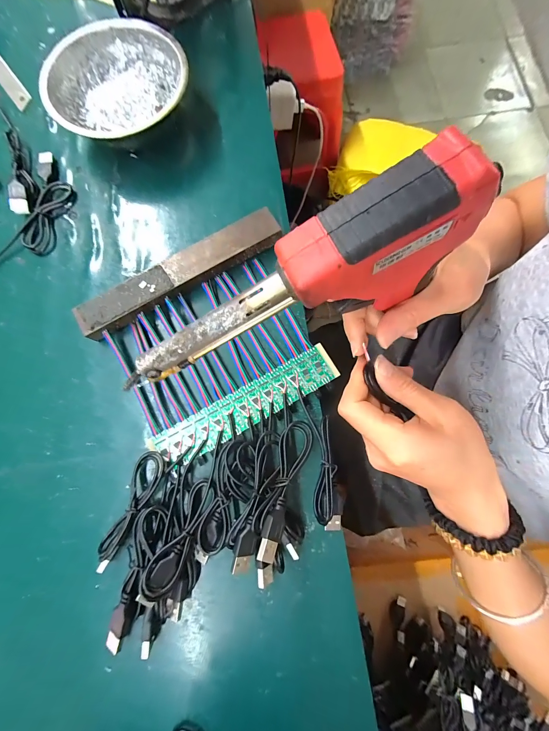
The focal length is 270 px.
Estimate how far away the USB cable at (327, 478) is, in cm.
21.3
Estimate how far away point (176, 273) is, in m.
0.231
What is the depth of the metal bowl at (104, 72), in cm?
27.6
